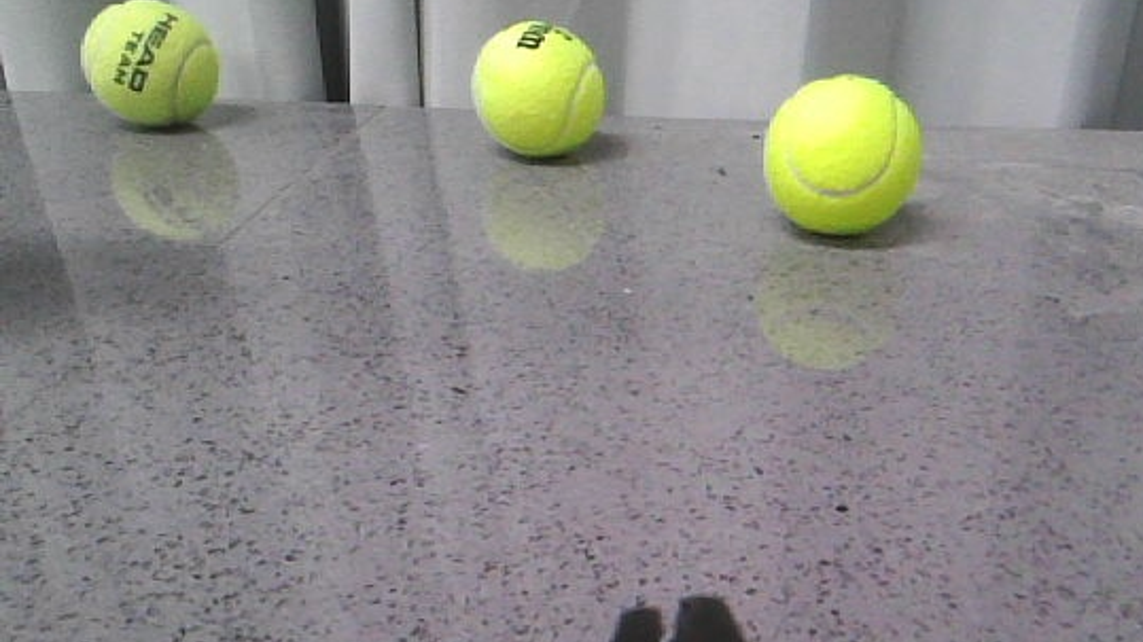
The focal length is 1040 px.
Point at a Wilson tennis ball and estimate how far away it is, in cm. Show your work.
Position in the image: (845, 140)
Edges: (764, 154), (921, 154)
Span in the image = 921 - 764 = 157 px
True span ≈ 6.5 cm
Depth = focal length × true span / span in the image = 1040 × 6.5 / 157 = 43.1 cm
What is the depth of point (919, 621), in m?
0.234
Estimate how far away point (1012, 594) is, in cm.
24.3
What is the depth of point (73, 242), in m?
0.424
